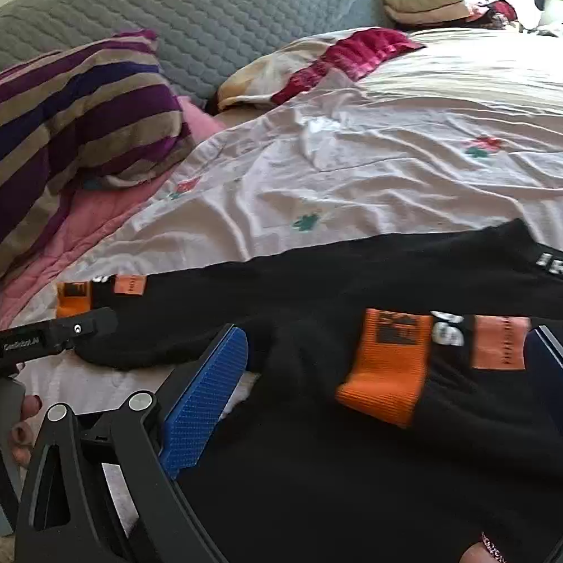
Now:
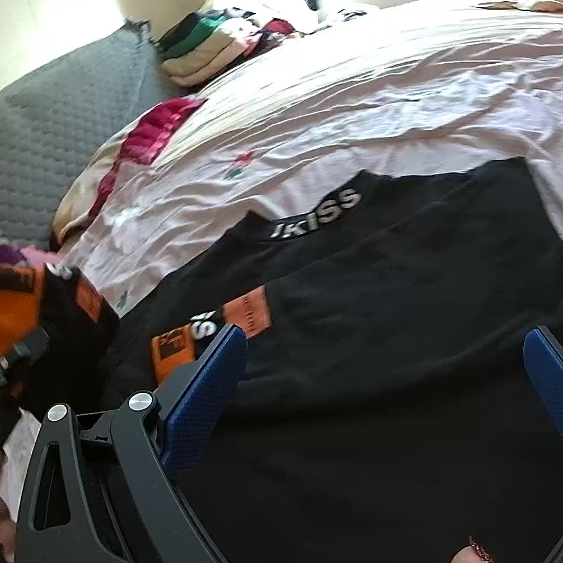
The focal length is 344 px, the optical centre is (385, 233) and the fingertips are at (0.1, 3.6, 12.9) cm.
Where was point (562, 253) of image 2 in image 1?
out of view
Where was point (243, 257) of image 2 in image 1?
[498, 266]
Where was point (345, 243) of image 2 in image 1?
out of view
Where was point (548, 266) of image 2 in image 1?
out of view
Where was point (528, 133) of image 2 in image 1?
out of view
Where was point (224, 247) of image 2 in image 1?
[481, 244]
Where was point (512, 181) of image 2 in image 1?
out of view
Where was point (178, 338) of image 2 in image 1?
[408, 328]
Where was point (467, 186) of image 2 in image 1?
out of view
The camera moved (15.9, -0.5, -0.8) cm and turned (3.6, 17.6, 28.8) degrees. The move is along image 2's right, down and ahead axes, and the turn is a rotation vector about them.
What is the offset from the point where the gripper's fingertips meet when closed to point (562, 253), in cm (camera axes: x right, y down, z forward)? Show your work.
In image 1: out of view, so can't triangulate
Estimated depth ≈ 19.5 cm
Right of the camera ≈ 11.1 cm
Down from the camera ≈ 1.3 cm
Offset = (right, down, depth) - fingertips = (11.1, 1.3, 19.5) - (0.1, 3.6, 12.9) = (11.0, -2.3, 6.6) cm
Between the fingers? no
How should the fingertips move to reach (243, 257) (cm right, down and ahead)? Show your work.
In image 1: (498, 266)
Lens distortion: too large to triangulate
Estimated depth ≈ 31.5 cm
Right of the camera ≈ -13.9 cm
Down from the camera ≈ 2.3 cm
Offset = (right, down, depth) - fingertips = (-13.9, 2.3, 31.5) - (0.1, 3.6, 12.9) = (-14.0, -1.3, 18.6) cm
Between the fingers? no
